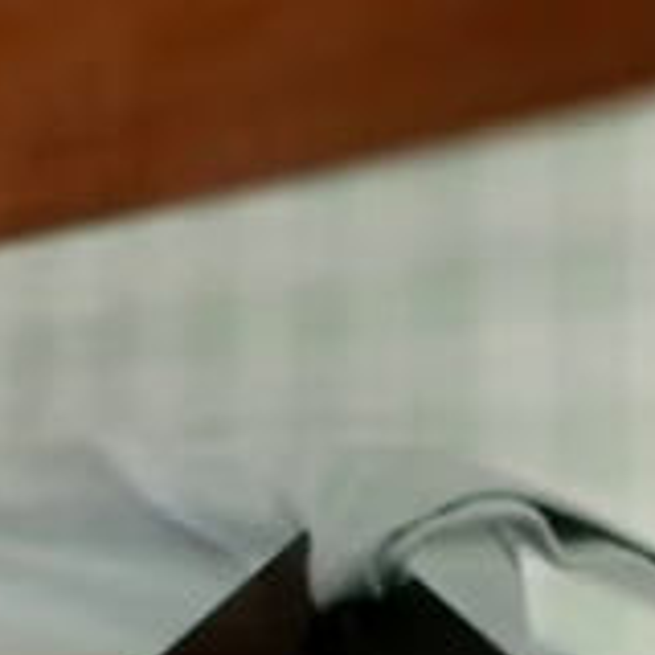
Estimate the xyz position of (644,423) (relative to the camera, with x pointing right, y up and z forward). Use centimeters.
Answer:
(14.8, -4.5, 43.7)

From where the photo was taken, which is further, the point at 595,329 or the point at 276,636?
the point at 595,329

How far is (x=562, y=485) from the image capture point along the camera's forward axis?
0.448 metres

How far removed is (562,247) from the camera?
467 millimetres

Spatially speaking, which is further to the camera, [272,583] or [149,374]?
[149,374]

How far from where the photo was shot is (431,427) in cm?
48.7

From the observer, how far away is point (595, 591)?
435 mm

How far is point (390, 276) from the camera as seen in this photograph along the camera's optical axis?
513 mm

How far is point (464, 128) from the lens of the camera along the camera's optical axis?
1.690 feet

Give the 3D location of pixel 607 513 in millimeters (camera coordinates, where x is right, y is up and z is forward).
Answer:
(131, -87, 437)

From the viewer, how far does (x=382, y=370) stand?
0.507 m

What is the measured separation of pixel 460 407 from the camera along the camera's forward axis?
481 millimetres

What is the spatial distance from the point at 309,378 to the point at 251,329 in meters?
0.050

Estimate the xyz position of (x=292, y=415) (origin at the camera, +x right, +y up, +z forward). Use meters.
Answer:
(-0.020, -0.050, 0.528)

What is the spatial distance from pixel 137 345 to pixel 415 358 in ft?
0.625

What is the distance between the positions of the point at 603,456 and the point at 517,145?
0.537ft

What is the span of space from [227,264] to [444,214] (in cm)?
14.1

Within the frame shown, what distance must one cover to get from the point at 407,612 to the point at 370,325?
37.0 centimetres

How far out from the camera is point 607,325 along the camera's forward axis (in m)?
0.451

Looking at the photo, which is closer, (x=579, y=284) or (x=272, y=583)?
(x=272, y=583)

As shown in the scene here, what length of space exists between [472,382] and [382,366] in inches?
2.06
